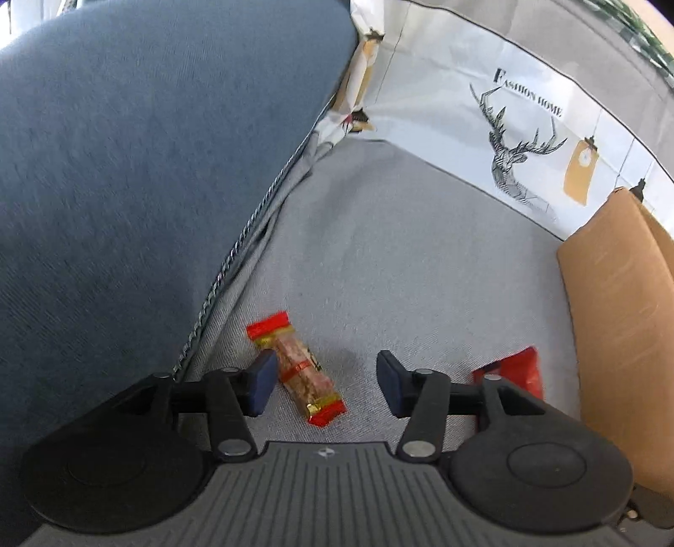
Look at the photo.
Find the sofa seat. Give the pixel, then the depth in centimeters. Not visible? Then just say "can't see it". (400, 252), 25.8 centimeters
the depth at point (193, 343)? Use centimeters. 15.2 centimeters
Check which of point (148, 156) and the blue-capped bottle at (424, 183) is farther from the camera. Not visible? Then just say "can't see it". can't see it
